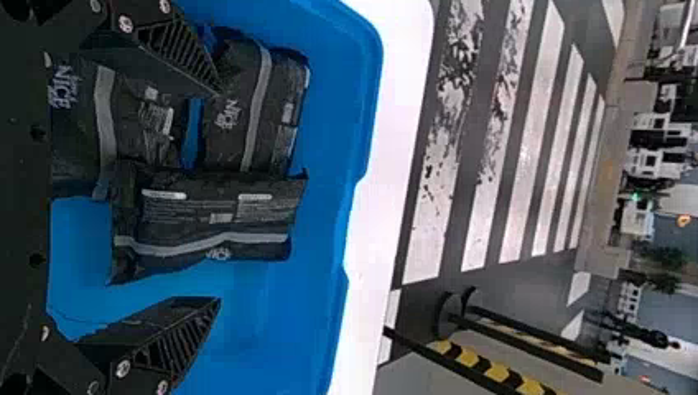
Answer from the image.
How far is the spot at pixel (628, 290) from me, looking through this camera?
Depth: 395.3in.

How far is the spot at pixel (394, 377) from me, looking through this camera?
Depth: 79.9in.

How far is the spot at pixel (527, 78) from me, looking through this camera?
Depth: 110.5in.

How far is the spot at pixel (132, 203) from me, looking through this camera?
Depth: 7.9in.

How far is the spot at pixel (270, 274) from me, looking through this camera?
Depth: 12.8in.

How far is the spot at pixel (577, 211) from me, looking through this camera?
Depth: 200.2in.

